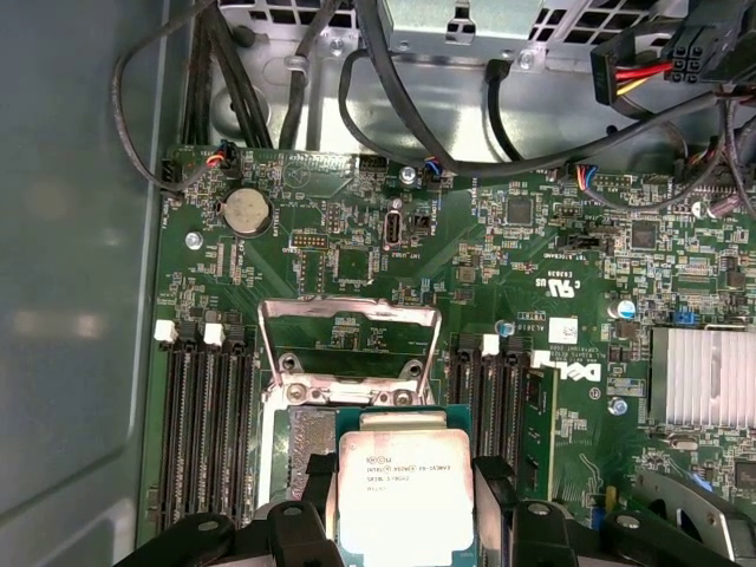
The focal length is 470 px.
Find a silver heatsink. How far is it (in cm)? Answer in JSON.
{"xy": [703, 378], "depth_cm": 19.6}
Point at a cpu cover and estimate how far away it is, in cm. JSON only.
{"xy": [349, 343], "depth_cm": 20.9}
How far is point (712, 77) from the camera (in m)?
0.169
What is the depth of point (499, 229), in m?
0.212
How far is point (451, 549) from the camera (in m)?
0.136
